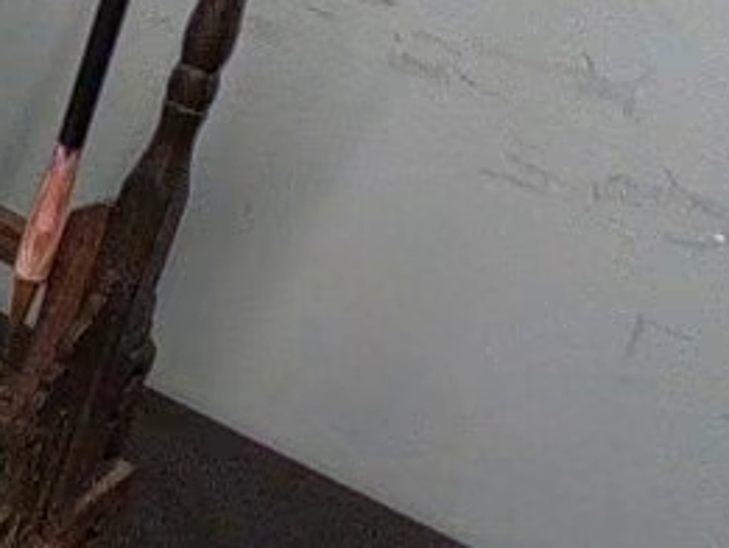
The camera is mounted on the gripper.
camera depth of the point at 529,543 (centimeters): 43
the point at 384,57 z distance from camera (centimeters): 39
estimated depth of the point at 696,431 (centimeters): 40
depth at the point at 392,350 (centimeters): 42
estimated depth of the point at 308,370 (centimeters): 43
